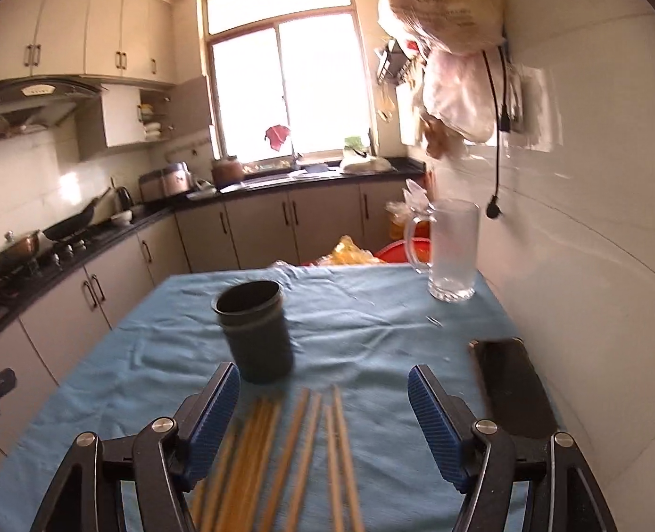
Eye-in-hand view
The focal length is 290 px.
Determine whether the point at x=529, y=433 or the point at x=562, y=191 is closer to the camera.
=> the point at x=529, y=433
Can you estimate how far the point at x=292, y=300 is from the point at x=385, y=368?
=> 22.7 centimeters
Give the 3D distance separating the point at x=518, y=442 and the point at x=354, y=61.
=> 224.0 centimeters
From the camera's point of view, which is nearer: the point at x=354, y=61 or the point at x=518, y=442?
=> the point at x=518, y=442
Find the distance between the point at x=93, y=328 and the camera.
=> 91.4 centimeters
